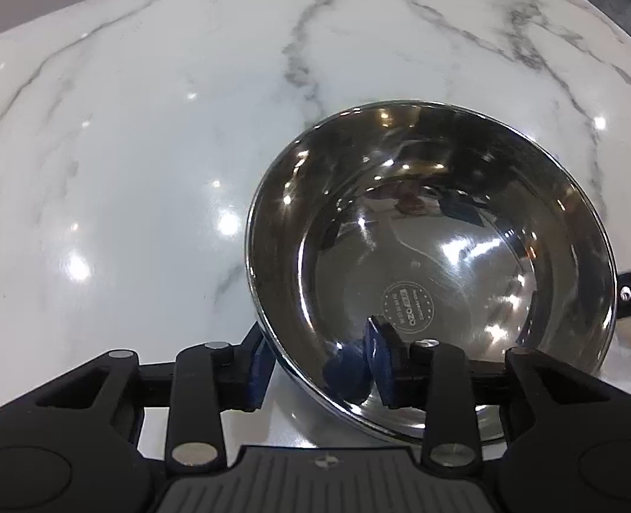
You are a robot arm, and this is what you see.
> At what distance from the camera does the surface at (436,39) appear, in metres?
approx. 0.31 metres
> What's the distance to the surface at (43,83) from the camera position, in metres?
approx. 0.27 metres
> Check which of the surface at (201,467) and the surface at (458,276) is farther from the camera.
the surface at (458,276)
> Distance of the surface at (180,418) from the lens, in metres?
approx. 0.07 metres
